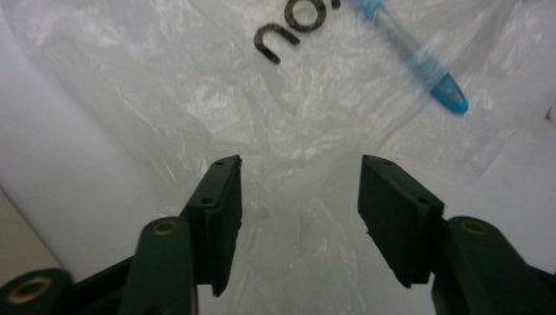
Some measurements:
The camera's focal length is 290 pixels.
Between the surface at column 421, row 211 and the blue stick at pixel column 420, row 64, which is further from where the shot was taken?
Answer:
The blue stick at pixel column 420, row 64
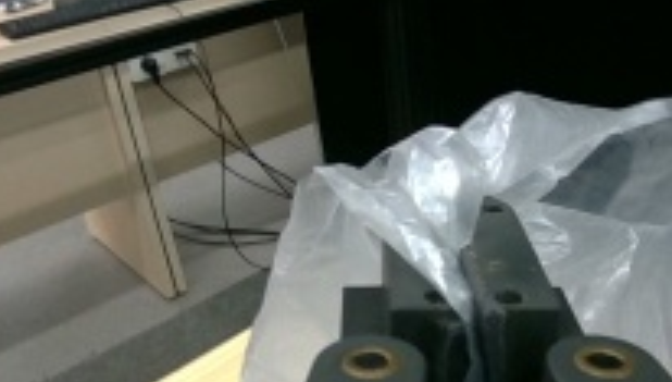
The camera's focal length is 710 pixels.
Between the surface at column 44, row 191 and the surface at column 360, row 305, which is further from where the shot was taken?
Answer:
The surface at column 44, row 191
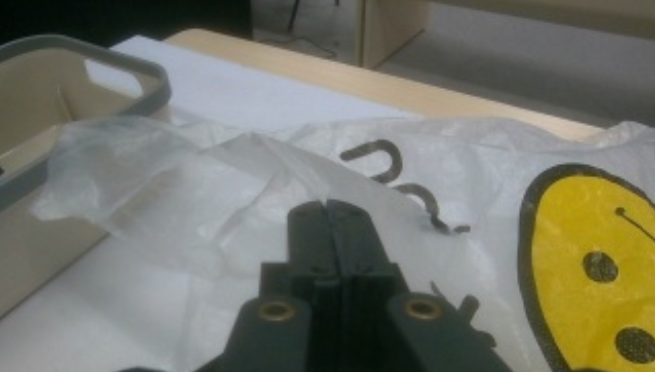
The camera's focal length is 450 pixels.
Between the surface at column 424, row 15 and the surface at column 323, row 251, which is further from where the shot was taken?
Answer:
The surface at column 424, row 15
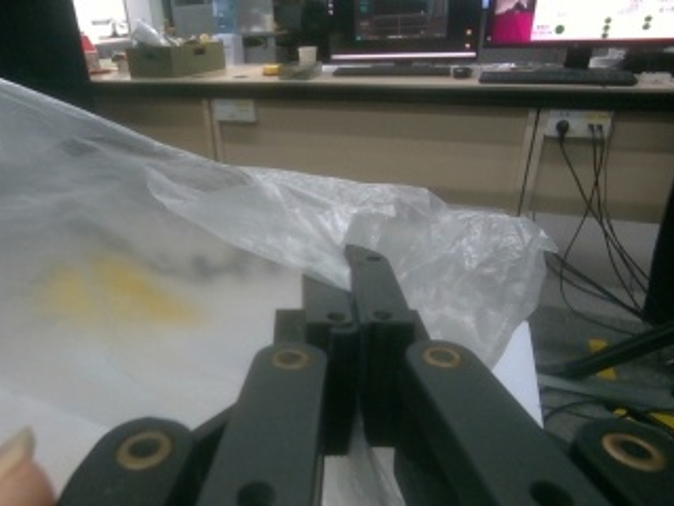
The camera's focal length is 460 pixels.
Between the surface at column 445, row 79 and the surface at column 554, row 100, which is further from where the shot was taken?
Answer:
The surface at column 445, row 79
